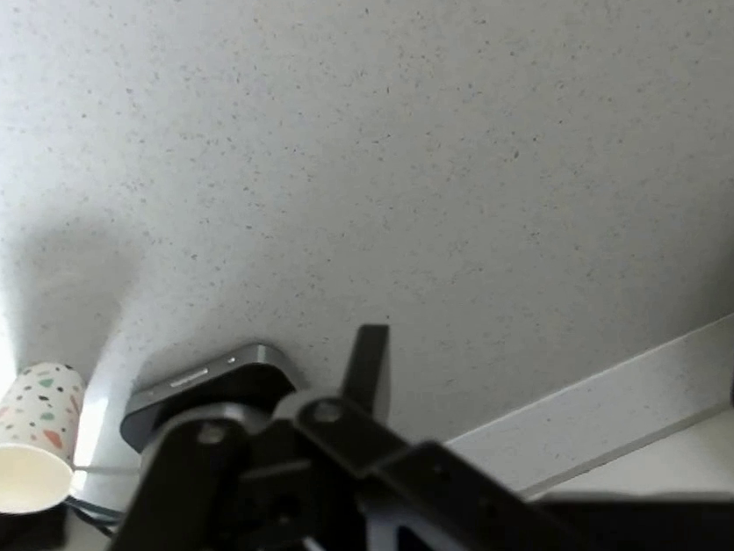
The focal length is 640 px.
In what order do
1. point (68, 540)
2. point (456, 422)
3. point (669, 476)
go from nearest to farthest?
point (669, 476) < point (456, 422) < point (68, 540)

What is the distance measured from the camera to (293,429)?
4.53 inches

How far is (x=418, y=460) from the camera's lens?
0.094 m

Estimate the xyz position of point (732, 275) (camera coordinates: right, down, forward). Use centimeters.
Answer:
(40.9, 0.0, 68.0)

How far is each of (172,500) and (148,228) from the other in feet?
1.658

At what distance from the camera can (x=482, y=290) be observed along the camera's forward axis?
650mm

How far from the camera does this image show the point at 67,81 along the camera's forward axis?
1.630 ft

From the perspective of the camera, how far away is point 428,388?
2.362ft

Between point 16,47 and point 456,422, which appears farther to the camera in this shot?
point 456,422

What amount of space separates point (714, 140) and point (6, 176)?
609mm

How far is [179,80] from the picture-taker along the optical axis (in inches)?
19.84

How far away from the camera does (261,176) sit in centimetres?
55.5

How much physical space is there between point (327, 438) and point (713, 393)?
677mm

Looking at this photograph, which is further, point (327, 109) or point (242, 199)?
point (242, 199)

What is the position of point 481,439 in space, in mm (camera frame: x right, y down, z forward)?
(136, 195, 751)

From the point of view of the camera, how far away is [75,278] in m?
0.590

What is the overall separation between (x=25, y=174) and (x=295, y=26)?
23.9cm

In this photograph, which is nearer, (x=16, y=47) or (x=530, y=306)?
(x=16, y=47)

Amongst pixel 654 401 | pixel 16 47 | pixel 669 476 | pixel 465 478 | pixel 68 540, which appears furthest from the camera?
pixel 68 540

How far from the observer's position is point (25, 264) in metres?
0.578

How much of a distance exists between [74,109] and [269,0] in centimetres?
16.7

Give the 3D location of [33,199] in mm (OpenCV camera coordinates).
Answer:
(-261, -60, 545)

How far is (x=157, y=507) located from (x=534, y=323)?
0.628 meters
